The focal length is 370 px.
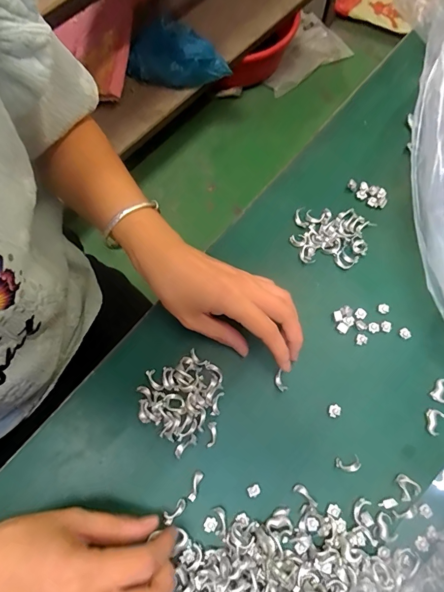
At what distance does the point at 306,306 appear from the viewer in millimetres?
338

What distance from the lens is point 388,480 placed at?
29.0 cm

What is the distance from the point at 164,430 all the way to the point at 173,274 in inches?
4.89

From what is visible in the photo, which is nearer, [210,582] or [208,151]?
[210,582]

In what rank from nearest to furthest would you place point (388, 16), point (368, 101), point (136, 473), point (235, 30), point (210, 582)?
1. point (210, 582)
2. point (136, 473)
3. point (368, 101)
4. point (235, 30)
5. point (388, 16)

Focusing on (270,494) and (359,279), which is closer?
(270,494)

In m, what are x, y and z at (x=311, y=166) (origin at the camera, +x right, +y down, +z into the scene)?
(0.091, -0.132, 0.378)

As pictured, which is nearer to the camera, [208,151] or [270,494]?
[270,494]

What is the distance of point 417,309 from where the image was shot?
0.329 m

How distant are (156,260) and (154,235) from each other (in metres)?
0.029

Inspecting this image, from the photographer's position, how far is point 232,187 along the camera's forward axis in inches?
48.00

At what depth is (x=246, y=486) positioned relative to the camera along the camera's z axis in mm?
287

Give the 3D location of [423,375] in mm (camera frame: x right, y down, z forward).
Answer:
(173, 68, 319)

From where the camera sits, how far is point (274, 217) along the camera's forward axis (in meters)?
0.363

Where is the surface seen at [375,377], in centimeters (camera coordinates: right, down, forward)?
(13.1, 6.9, 31.7)

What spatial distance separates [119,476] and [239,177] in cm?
109.4

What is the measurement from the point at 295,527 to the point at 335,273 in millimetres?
211

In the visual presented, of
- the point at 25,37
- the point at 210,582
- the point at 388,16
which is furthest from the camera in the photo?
the point at 388,16

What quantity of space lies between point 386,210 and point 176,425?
280 millimetres

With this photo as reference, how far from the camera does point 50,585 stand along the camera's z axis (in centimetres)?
19.9

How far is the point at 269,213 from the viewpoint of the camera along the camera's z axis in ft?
1.194

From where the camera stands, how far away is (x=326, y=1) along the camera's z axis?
55.65 inches

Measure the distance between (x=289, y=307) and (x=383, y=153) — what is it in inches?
8.38
